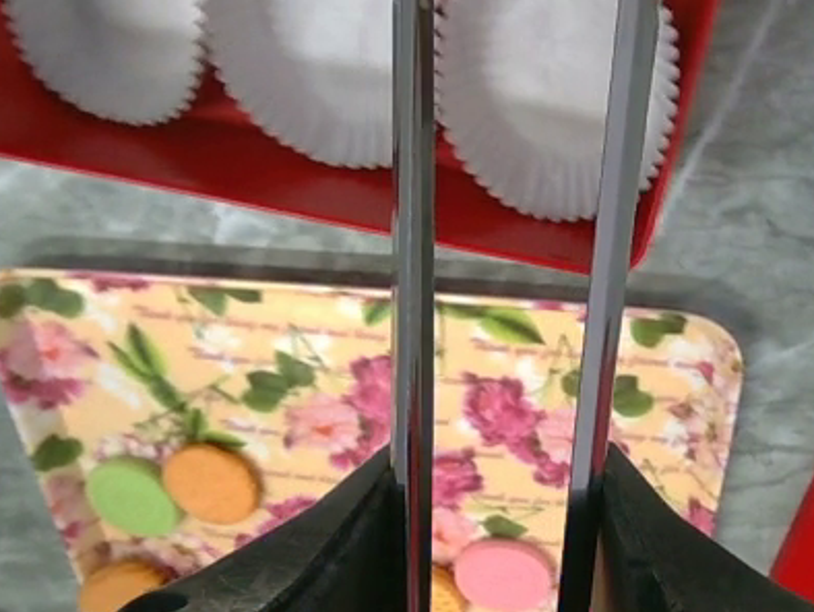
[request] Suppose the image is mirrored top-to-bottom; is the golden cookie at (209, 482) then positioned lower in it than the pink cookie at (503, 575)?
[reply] Yes.
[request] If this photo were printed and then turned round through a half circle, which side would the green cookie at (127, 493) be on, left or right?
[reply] Right.
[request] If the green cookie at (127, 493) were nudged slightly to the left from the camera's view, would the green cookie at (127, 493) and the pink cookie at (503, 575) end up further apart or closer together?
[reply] Further apart.
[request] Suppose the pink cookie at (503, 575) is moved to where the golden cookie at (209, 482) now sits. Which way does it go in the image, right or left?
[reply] Left.
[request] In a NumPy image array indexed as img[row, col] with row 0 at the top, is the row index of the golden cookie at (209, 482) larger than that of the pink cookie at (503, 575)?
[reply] No.
